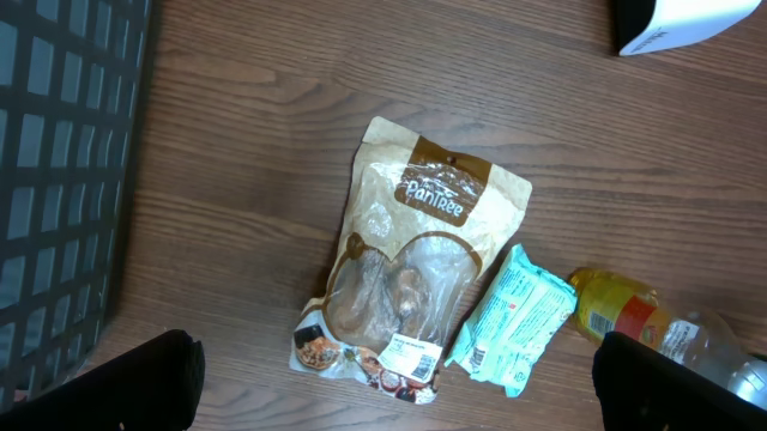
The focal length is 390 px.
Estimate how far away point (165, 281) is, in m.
0.342
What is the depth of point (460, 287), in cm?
34.4
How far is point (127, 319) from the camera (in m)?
0.344
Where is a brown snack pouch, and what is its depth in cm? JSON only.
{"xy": [438, 202], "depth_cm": 33.2}
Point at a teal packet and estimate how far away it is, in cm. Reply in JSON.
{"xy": [525, 307], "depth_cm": 33.6}
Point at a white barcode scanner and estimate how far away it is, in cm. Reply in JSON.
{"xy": [659, 24], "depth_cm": 29.3}
